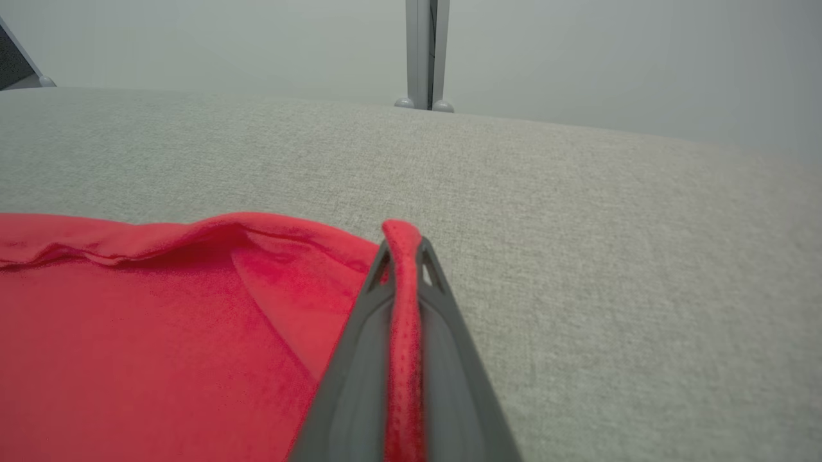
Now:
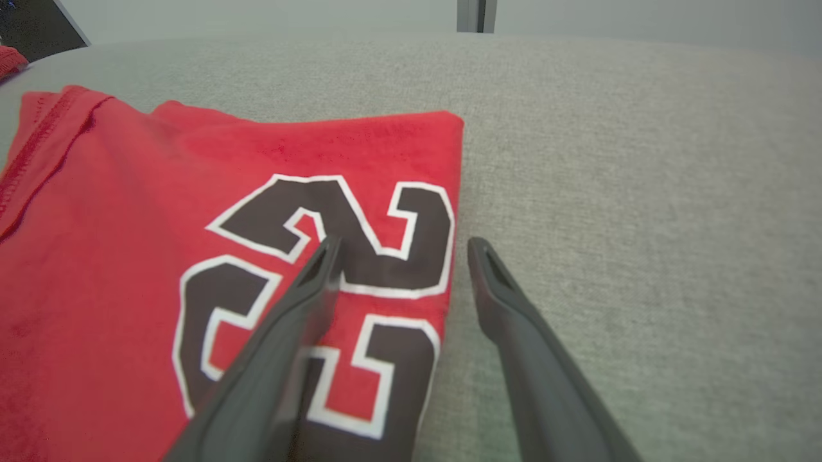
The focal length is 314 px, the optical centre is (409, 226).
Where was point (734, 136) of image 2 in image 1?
[623, 262]
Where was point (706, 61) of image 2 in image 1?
[616, 158]
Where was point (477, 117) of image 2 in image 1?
[359, 228]
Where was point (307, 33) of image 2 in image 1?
[229, 99]
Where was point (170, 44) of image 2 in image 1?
[89, 100]
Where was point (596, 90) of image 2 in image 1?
[493, 197]
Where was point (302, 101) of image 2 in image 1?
[184, 192]
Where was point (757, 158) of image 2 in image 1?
[643, 292]
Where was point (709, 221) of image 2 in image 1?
[572, 385]
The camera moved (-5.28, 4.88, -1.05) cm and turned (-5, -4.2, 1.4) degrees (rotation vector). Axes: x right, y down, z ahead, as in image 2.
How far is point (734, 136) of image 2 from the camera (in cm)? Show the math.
Same point in image 1: (623, 262)
Lens distortion: too large to triangulate
Depth by eye ≈ 15.5 cm
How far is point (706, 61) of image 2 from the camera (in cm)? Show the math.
Same point in image 1: (616, 158)
Lens distortion: too large to triangulate
Depth by eye ≈ 21.7 cm
